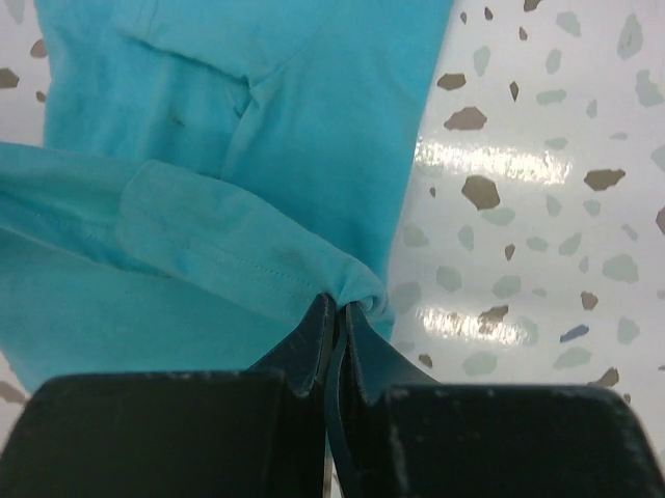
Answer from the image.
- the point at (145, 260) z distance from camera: 17.1 centimeters
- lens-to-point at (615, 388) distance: 23.0 centimeters
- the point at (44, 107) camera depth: 22.5 centimeters
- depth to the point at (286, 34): 19.7 centimeters
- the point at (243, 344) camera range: 20.7 centimeters
